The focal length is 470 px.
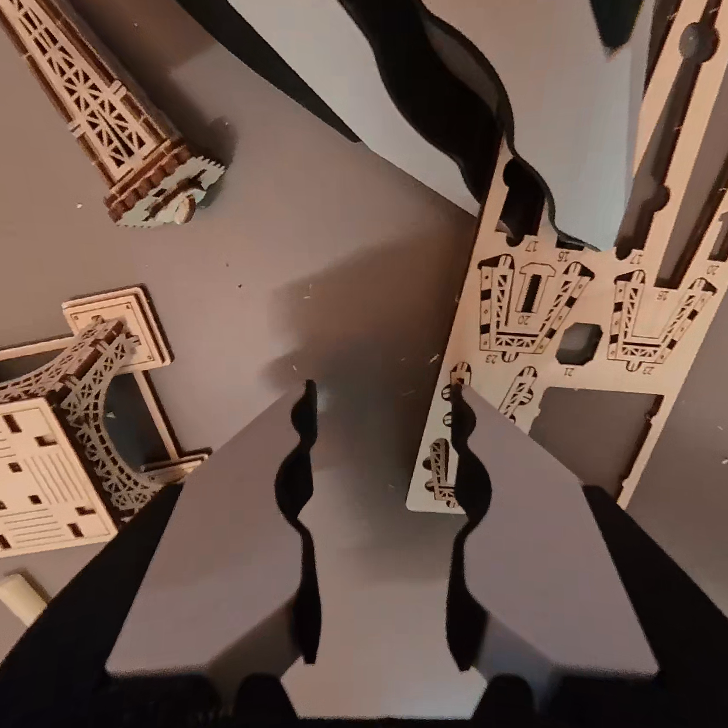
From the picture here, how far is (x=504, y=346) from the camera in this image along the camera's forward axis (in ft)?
0.475

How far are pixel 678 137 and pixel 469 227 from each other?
0.060 meters

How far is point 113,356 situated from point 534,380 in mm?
132

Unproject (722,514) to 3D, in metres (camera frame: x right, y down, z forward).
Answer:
(0.151, 0.064, 0.181)

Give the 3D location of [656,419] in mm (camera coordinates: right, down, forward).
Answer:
(107, 22, 165)

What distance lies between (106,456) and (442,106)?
0.132m

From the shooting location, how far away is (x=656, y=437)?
16.6 cm

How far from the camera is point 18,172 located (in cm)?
14.8

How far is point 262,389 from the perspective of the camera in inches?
6.55

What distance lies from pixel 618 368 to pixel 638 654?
4.61 inches

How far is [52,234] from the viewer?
0.152 meters

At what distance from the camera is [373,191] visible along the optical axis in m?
0.148

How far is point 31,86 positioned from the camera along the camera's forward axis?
0.466ft

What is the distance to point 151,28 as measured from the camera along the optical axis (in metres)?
0.138

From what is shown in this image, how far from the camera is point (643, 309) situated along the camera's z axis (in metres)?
0.149

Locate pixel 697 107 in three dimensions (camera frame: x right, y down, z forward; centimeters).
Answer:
(9.0, -6.6, 13.4)
